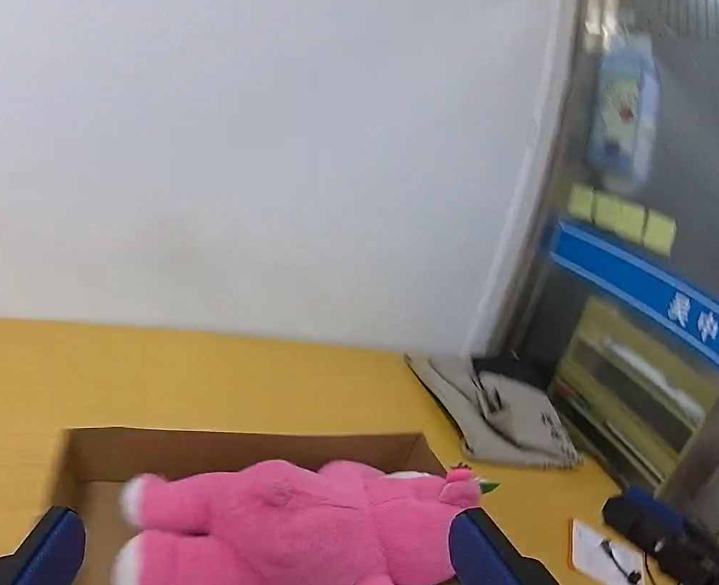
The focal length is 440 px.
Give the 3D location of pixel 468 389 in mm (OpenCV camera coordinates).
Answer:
(229, 190, 881)

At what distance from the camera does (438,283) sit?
1052mm

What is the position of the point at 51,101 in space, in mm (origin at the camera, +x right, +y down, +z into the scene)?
(-505, -372, 593)

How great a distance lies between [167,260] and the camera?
78.3 centimetres

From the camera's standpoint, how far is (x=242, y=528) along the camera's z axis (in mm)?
322

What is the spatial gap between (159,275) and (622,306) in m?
1.00

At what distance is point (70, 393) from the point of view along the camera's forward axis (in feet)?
1.75

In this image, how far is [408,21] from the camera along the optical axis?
2.630ft

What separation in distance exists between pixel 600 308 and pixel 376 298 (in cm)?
54.8

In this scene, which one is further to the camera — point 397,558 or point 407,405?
point 407,405

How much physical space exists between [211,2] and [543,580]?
874 millimetres

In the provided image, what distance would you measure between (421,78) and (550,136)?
396 millimetres

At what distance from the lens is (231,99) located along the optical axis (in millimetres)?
731

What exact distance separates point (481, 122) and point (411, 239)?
1.075 ft

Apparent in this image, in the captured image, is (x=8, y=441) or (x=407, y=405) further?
(x=407, y=405)

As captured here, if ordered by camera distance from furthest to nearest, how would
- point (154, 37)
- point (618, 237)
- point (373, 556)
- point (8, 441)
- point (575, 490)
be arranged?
1. point (618, 237)
2. point (575, 490)
3. point (154, 37)
4. point (8, 441)
5. point (373, 556)

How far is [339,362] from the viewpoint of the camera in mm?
916

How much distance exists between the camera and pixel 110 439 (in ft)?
1.27

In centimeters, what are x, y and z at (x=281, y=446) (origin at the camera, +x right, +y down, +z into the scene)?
(-8.6, 17.4, 47.4)

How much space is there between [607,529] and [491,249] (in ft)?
2.27

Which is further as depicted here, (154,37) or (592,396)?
(592,396)

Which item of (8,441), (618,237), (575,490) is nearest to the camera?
(8,441)

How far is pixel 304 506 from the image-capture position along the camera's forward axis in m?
0.35
